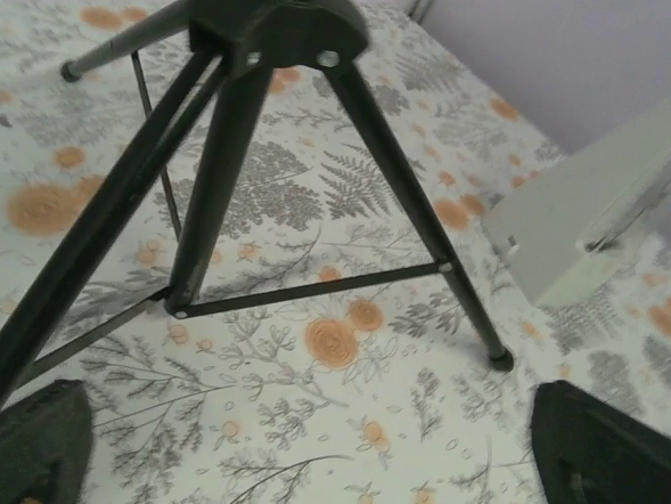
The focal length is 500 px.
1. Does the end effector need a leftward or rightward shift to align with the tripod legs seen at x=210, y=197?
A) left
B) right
A
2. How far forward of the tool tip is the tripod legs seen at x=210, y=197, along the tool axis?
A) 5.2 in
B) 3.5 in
A
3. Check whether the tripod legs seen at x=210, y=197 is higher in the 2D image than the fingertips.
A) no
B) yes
B
